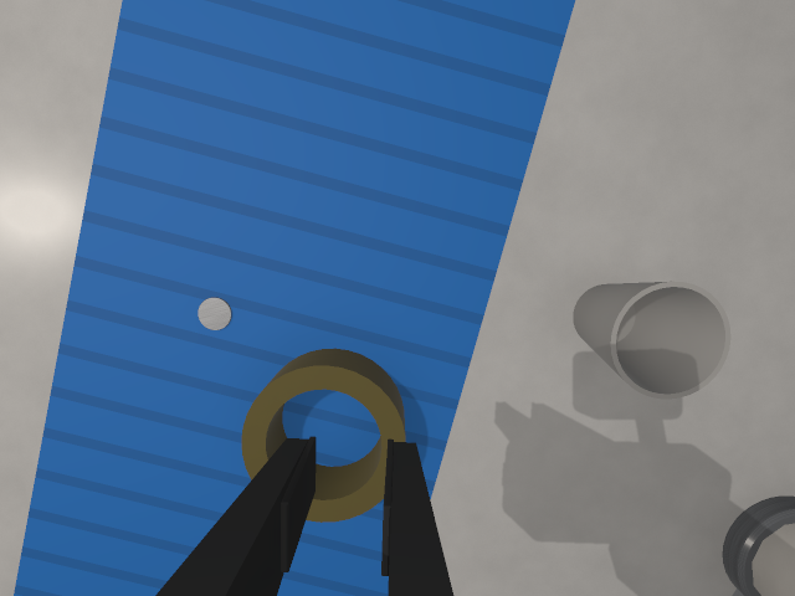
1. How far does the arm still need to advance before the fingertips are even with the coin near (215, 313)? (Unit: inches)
9.6 in
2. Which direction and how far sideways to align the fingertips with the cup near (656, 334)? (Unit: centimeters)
right 18.3 cm
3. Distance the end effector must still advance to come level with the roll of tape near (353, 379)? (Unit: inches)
7.8 in
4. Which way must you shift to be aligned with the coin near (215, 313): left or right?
left
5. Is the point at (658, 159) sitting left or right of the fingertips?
right
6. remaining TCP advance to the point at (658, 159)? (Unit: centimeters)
25.1 cm
